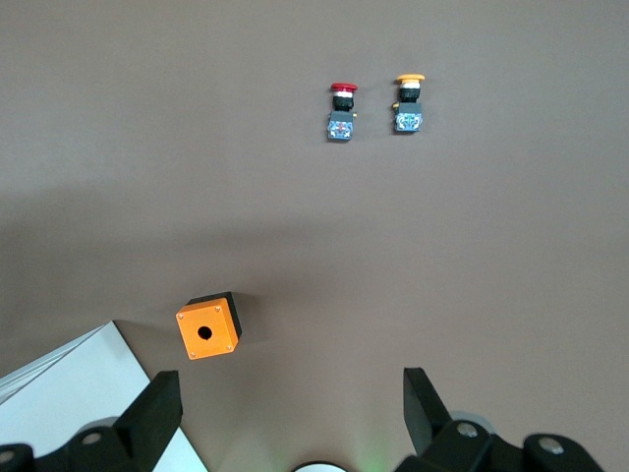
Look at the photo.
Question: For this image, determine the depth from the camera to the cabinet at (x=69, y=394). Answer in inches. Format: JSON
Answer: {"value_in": 19.3}

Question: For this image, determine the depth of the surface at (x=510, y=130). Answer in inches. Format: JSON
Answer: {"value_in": 22.2}

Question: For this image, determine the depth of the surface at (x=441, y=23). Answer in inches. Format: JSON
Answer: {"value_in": 21.1}

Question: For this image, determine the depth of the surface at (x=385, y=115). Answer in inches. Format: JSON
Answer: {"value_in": 22.2}

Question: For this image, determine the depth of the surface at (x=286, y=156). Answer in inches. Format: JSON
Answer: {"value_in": 22.9}

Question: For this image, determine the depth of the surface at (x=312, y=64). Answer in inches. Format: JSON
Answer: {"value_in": 21.8}

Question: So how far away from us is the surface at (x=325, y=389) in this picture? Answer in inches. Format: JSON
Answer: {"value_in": 25.9}

